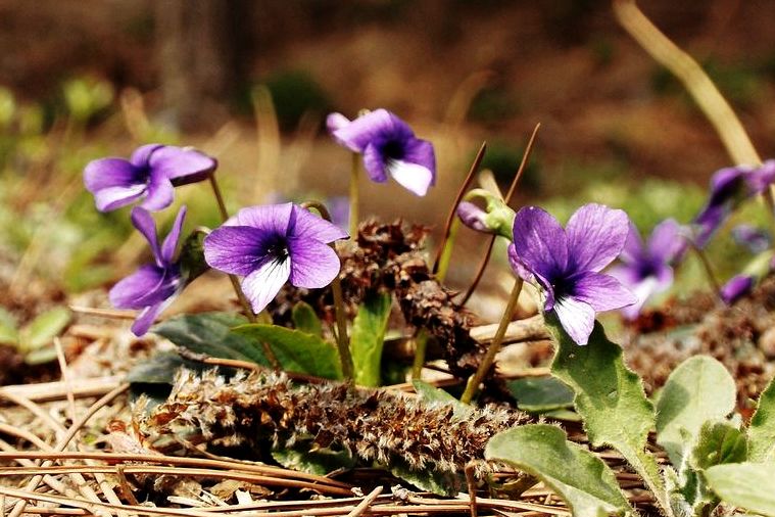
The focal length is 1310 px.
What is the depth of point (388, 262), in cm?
20.4
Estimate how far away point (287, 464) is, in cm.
19.7
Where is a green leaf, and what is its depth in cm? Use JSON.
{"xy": [607, 397], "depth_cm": 19.8}
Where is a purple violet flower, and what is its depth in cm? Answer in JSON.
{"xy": [275, 250], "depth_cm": 18.9}
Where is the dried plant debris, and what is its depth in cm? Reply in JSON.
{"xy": [321, 422], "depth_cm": 19.4}
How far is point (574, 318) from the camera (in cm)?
18.8
